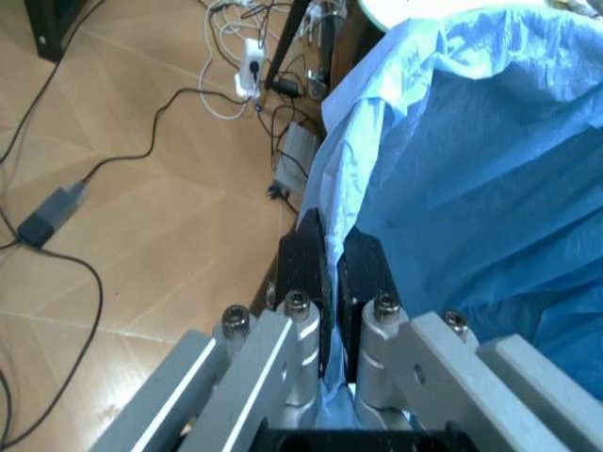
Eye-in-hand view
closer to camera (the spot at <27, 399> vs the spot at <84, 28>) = The spot at <27, 399>.
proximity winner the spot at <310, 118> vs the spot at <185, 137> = The spot at <185, 137>.
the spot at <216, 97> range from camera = 122 cm.
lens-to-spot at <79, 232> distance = 83 cm.
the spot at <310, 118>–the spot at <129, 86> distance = 72 cm.
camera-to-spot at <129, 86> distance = 108 cm.
